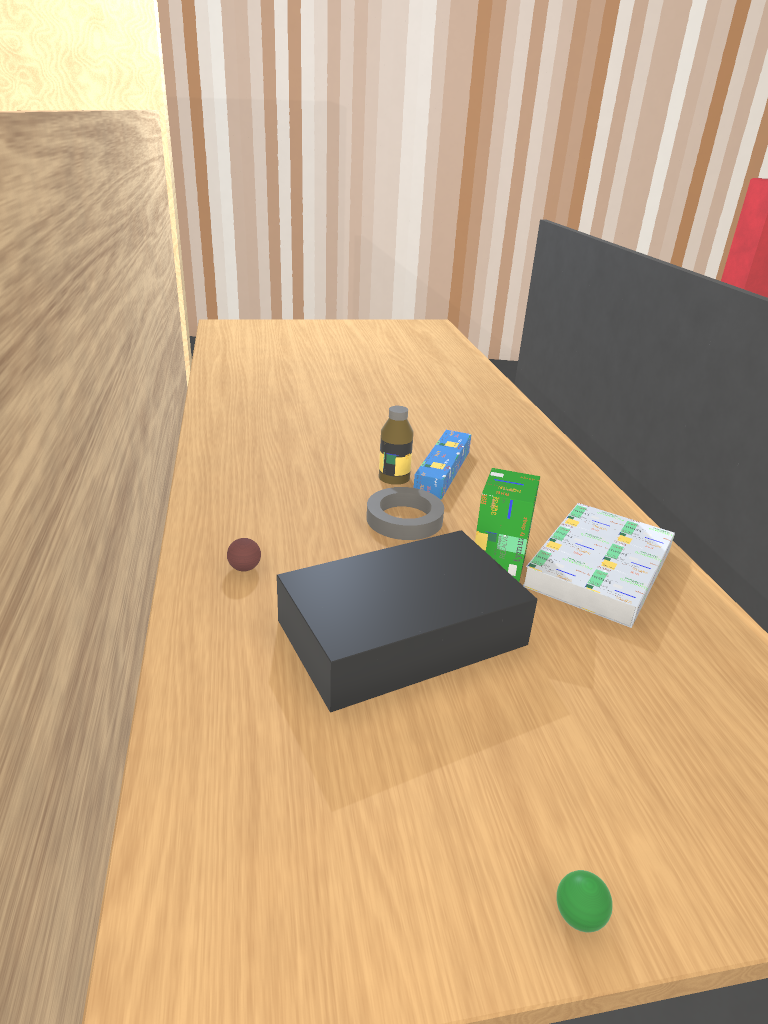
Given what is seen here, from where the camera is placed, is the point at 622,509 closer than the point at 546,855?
No

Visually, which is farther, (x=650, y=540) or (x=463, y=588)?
(x=650, y=540)

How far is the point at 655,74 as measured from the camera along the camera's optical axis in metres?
3.191

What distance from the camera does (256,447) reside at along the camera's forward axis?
3.874ft

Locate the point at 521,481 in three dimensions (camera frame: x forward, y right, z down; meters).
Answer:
(0.851, 0.174, -0.039)

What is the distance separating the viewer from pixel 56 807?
56.4 centimetres

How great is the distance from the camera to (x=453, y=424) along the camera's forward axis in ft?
4.314

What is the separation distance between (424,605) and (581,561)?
0.263 m

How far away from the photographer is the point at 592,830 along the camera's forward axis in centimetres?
56.8

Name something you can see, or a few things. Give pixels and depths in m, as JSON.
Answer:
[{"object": "box", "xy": [401, 616], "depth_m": 0.694}]

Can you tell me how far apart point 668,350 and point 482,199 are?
8.276 feet

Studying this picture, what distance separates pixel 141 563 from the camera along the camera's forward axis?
1038mm

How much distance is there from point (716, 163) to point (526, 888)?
3.809 m

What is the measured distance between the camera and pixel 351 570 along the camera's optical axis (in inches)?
29.91

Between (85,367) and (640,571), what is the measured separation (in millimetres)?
706

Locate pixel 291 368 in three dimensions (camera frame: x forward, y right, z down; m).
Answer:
(1.554, -0.214, -0.332)

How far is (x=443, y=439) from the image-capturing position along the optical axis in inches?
45.76

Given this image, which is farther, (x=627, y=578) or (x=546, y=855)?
(x=627, y=578)
